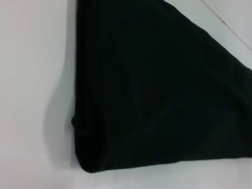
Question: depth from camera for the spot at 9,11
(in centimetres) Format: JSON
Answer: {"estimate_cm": 18.6}

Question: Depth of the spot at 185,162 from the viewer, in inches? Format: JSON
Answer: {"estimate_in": 13.0}

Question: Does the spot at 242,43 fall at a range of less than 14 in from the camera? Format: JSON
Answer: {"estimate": false}

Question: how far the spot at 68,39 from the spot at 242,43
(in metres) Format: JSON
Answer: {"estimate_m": 0.574}

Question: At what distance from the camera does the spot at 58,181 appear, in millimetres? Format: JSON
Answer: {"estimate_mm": 189}

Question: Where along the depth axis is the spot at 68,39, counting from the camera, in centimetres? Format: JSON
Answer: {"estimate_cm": 22.3}

